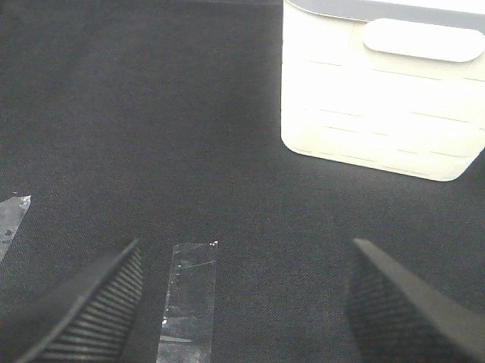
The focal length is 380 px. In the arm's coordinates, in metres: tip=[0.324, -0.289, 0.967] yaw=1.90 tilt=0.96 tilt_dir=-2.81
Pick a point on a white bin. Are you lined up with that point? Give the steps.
White bin: at (383, 91)
Where the gripper would land if lowered vertically: below the image
Offset right in the image ≈ 0.132 m
Offset up in the image ≈ 0.209 m
Image right, in the arm's axes = (cos(yaw), sin(yaw)) = (cos(1.90), sin(1.90)) = (-0.323, 0.946)
Image up, in the arm's axes = (-sin(yaw), cos(yaw)) = (-0.946, -0.323)
Move = offset right × image right + offset up × image up = 0.132 × (-0.323, 0.946) + 0.209 × (-0.946, -0.323) = (-0.240, 0.057) m
Goal = tip + move = (0.324, -0.289) + (-0.240, 0.057) = (0.084, -0.232) m
Distance to move = √((-0.240)² + 0.057²) = 0.247 m
Lined up (within 0.02 m)? 0.247 ≥ 0.02, so no
